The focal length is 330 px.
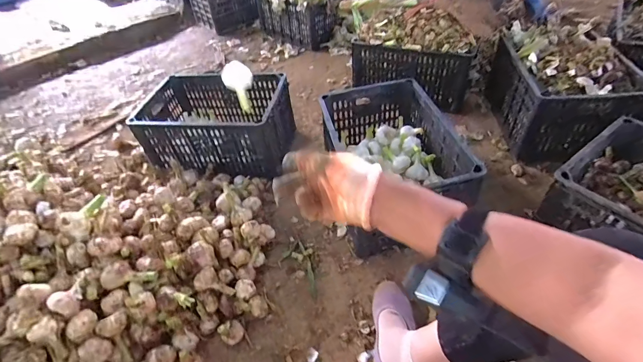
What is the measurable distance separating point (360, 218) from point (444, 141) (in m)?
0.602

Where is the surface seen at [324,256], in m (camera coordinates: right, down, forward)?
(0.007, 0.199, 0.877)

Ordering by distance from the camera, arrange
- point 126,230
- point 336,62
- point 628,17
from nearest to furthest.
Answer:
point 126,230
point 628,17
point 336,62

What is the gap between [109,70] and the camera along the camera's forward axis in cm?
184.2

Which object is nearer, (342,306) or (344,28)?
(342,306)

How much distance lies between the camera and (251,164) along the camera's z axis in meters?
1.067

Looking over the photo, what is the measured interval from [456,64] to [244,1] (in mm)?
1481

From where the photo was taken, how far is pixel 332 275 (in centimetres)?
83.7

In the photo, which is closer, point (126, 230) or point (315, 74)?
point (126, 230)

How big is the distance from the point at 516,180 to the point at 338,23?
129.0cm

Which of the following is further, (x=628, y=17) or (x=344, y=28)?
(x=344, y=28)

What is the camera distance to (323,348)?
2.360ft

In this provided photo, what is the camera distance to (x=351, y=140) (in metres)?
1.114

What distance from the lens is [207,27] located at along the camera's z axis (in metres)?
2.173

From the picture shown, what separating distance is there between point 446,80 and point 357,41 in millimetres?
357

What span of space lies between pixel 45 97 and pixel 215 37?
96.9cm

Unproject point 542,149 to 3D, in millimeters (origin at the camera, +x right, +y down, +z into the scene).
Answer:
(686, -98, 1036)

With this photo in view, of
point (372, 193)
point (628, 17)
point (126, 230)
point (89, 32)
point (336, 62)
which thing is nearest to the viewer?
point (372, 193)

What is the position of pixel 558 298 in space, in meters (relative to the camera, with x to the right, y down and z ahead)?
(0.185, 0.092, 0.260)

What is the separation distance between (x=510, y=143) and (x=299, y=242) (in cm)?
75.8

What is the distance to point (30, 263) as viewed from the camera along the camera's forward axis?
704 millimetres

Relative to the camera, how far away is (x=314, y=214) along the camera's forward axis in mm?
399

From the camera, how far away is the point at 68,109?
1.598 meters
